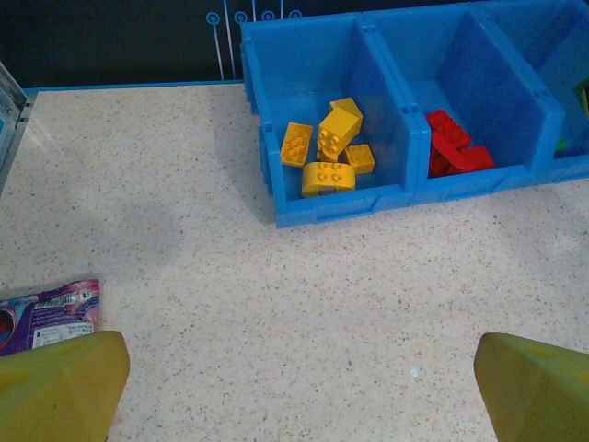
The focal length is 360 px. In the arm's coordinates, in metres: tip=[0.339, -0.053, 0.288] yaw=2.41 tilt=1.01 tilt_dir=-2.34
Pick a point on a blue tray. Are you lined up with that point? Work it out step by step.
Blue tray: at (340, 203)
Going straight down, the gripper lands at: (281, 408)
Gap right in the image ≈ 0.056 m
Gap up in the image ≈ 0.190 m
Image right, in the arm's axes = (cos(yaw), sin(yaw)) = (cos(2.41), sin(2.41)) = (-0.744, 0.668)
Image up, in the arm's axes = (-sin(yaw), cos(yaw)) = (-0.668, -0.744)
Move = gap right × image right + gap up × image up = 0.056 × (-0.744, 0.668) + 0.190 × (-0.668, -0.744) = (-0.169, -0.104) m
Target = tip + move = (0.339, -0.053) + (-0.169, -0.104) = (0.170, -0.157) m
Distance to move = √((-0.169)² + (-0.104)²) = 0.198 m
Lined up (within 0.02 m)? 0.198 ≥ 0.02, so no
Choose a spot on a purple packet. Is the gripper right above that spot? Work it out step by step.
Purple packet: at (51, 313)
Going straight down, the gripper lands at: (281, 408)
Gap right in the image ≈ -0.221 m
Gap up in the image ≈ 0.073 m
Image right, in the arm's axes = (cos(yaw), sin(yaw)) = (cos(2.41), sin(2.41)) = (-0.744, 0.668)
Image up, in the arm's axes = (-sin(yaw), cos(yaw)) = (-0.668, -0.744)
Move = gap right × image right + gap up × image up = -0.221 × (-0.744, 0.668) + 0.073 × (-0.668, -0.744) = (0.116, -0.202) m
Target = tip + move = (0.339, -0.053) + (0.116, -0.202) = (0.455, -0.255) m
Distance to move = √(0.116² + (-0.202)²) = 0.233 m
Lined up (within 0.02 m)? 0.233 ≥ 0.02, so no
